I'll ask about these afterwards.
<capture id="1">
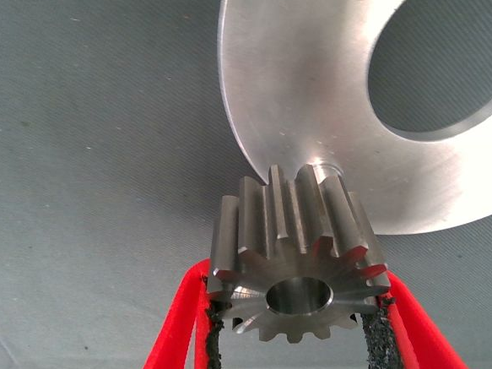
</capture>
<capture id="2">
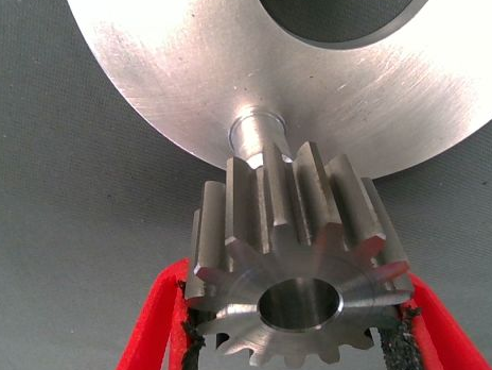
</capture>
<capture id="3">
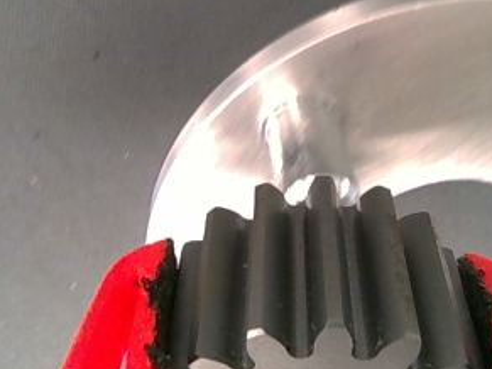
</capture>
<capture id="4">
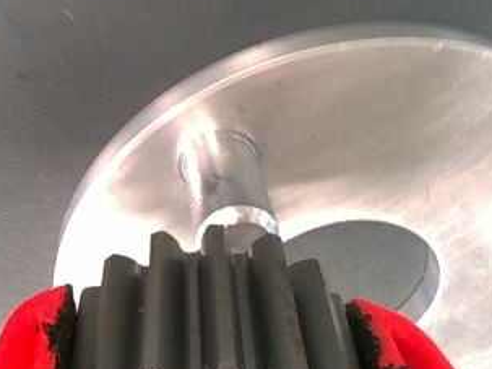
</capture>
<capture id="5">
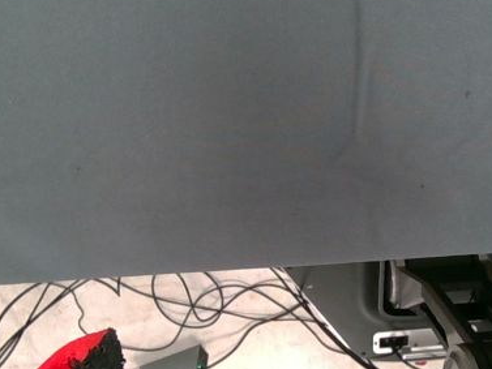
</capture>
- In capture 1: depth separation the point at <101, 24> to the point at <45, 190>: 3 centimetres
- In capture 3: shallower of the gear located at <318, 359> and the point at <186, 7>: The gear located at <318, 359>
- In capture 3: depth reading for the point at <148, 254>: 9 centimetres
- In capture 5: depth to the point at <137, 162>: 23 centimetres
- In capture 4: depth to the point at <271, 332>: 8 centimetres
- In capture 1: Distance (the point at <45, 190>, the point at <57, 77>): 5 centimetres
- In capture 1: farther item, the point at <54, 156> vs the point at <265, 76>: The point at <54, 156>
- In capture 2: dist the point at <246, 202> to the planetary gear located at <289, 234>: 1 centimetre
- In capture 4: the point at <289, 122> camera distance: 12 centimetres
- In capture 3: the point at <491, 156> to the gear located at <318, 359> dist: 8 centimetres
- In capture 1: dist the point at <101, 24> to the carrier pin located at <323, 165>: 8 centimetres
